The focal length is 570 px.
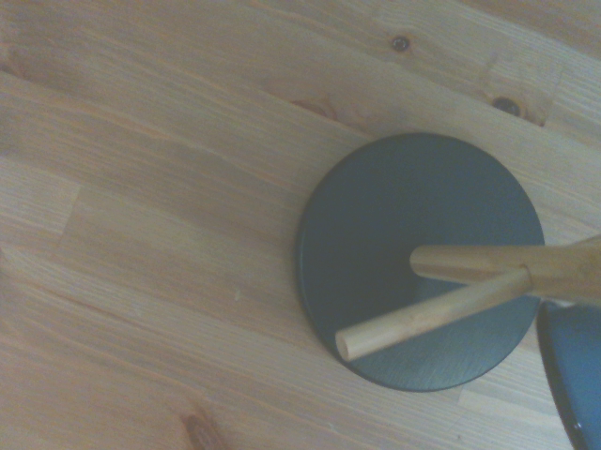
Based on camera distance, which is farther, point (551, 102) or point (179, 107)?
point (551, 102)

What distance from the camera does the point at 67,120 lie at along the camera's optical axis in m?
0.331

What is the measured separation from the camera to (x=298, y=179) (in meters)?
0.347

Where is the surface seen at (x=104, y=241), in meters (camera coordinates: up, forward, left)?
(-0.006, 0.331, 0.112)

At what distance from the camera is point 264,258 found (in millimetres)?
342

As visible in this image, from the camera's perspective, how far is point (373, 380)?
325 mm

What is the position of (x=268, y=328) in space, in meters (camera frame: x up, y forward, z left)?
(-0.058, 0.340, 0.018)

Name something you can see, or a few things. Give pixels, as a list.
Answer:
- mug (575,375)

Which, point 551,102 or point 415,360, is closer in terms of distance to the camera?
point 415,360

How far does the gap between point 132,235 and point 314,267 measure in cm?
10.7

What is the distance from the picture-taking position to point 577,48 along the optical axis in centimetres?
37.4

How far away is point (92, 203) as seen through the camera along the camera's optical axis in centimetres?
33.1

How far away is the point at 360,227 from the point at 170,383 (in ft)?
0.469

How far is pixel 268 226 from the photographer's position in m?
0.343

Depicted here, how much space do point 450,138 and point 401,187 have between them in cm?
4.2

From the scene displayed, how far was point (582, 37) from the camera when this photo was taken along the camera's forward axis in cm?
37.5

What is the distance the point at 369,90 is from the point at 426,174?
0.066 meters
